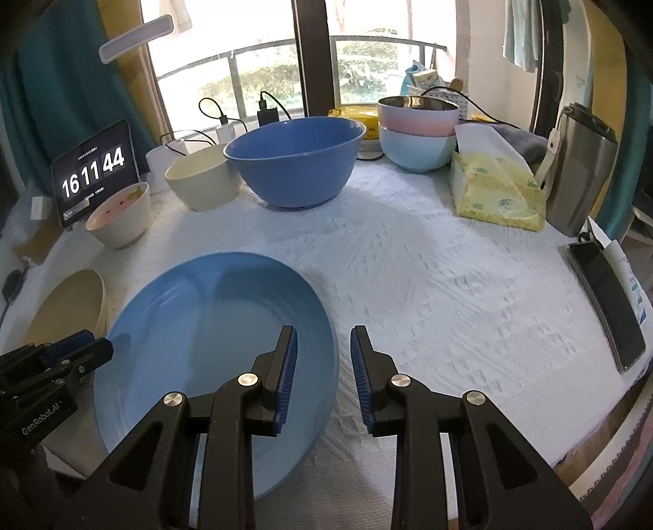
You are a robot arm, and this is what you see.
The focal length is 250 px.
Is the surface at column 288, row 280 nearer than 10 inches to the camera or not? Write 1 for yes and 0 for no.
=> 1
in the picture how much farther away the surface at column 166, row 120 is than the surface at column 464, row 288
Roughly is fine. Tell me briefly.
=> Approximately 9 inches.
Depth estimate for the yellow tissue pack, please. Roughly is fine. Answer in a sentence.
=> It's roughly 9 inches from the lens.
